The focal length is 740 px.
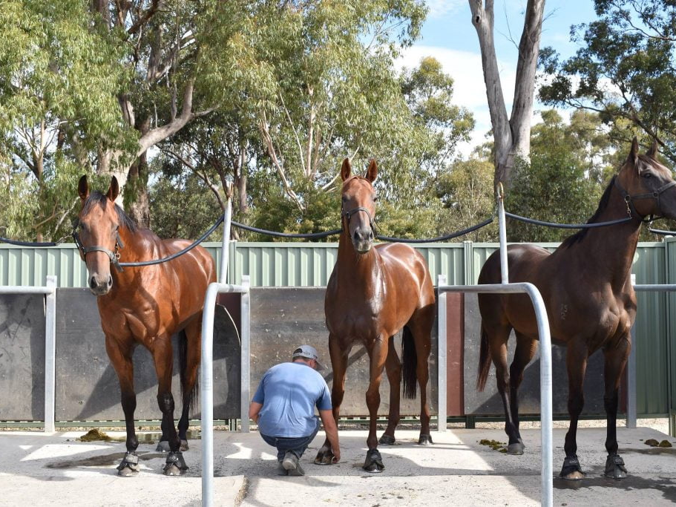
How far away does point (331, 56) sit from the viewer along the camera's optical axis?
67.0 feet

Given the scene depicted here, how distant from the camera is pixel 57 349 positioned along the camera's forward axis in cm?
730

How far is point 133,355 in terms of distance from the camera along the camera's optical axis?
24.1ft

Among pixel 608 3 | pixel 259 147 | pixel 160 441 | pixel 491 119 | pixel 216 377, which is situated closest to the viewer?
pixel 160 441

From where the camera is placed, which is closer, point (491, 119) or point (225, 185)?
point (491, 119)

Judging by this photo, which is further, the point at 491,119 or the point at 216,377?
the point at 491,119

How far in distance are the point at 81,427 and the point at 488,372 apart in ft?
14.2

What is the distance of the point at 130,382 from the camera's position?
5506 mm

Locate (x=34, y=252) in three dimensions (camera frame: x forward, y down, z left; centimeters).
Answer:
(943, -1, 383)

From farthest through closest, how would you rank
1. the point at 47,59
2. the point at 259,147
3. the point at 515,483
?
the point at 259,147 > the point at 47,59 > the point at 515,483

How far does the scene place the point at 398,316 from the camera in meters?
5.82

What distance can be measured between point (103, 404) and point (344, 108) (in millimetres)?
14994

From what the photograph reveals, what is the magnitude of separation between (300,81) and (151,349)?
659 inches

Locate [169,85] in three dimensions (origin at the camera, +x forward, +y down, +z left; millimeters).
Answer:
(24404, -5499, 5521)

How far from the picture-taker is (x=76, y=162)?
61.2 ft

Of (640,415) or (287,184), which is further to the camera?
(287,184)

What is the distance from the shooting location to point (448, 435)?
23.1 ft

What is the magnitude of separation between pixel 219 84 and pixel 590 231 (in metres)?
16.6

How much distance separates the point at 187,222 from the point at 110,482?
31.6m

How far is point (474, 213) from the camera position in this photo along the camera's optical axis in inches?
1304

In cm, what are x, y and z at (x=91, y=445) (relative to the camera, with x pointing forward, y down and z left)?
(656, 168, 217)

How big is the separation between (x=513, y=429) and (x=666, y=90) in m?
18.9

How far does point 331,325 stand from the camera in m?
5.52
